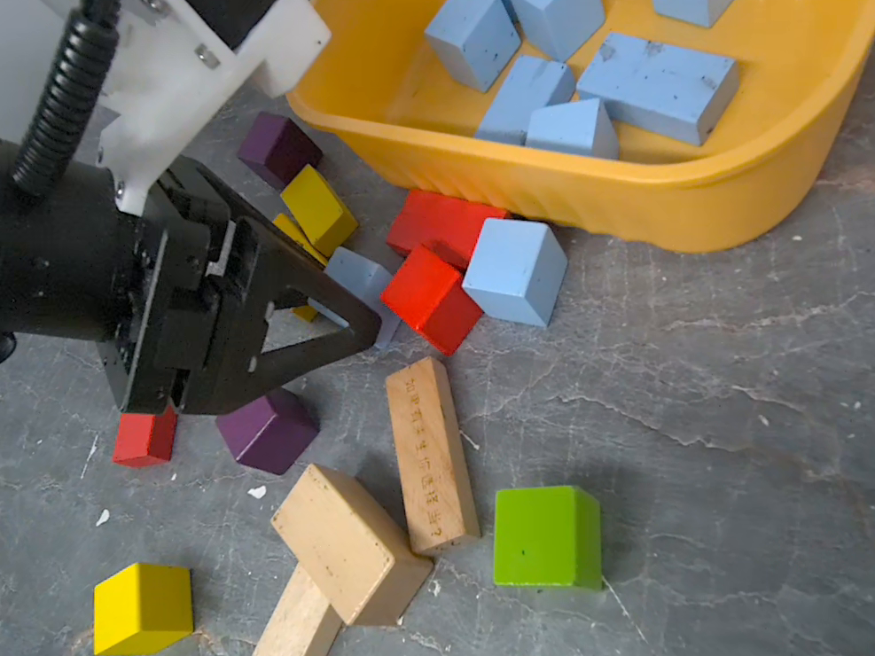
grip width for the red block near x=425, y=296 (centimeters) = 3.9
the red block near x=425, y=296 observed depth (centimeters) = 24.9
